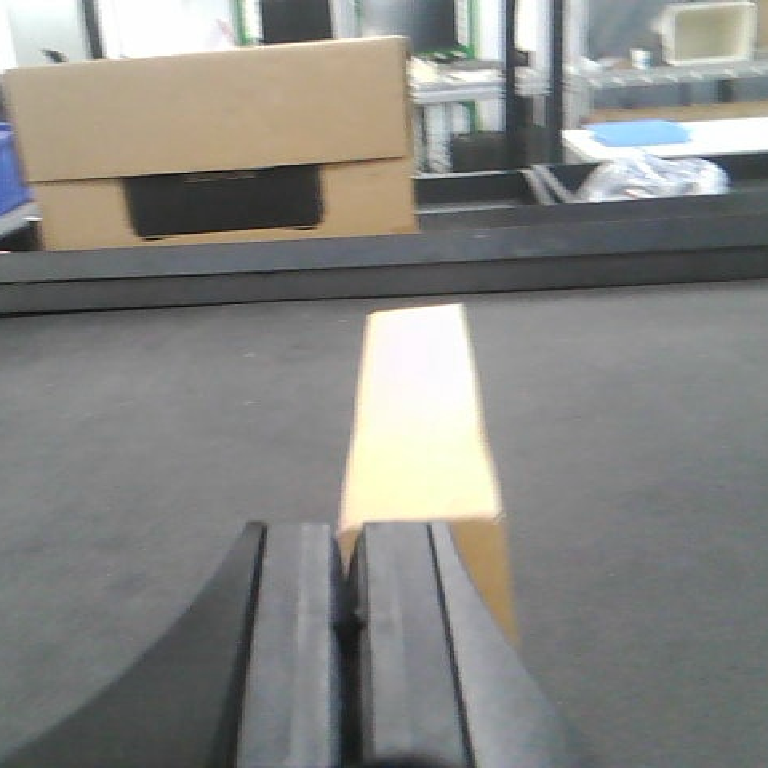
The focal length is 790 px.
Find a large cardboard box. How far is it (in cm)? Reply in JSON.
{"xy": [274, 143], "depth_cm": 93.8}
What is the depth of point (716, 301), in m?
0.859
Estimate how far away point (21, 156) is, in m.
0.957
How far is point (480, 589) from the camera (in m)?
0.245
